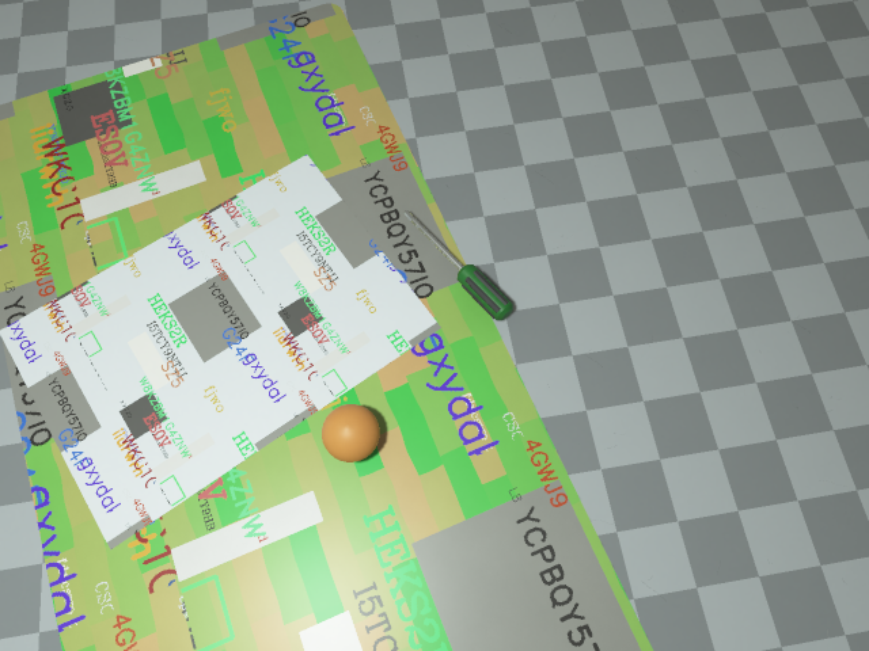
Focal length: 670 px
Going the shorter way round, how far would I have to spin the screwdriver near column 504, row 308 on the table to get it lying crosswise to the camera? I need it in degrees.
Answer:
49
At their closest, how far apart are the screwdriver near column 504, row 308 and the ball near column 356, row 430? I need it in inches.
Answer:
4.9
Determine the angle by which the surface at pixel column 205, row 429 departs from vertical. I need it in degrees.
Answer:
90
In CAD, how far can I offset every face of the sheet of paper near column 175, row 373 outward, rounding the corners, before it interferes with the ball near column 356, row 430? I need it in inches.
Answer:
0.8
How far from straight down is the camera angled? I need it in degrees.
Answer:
21
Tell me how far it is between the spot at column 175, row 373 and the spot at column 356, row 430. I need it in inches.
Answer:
6.6
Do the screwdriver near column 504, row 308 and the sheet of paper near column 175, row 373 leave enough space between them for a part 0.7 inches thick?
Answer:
yes
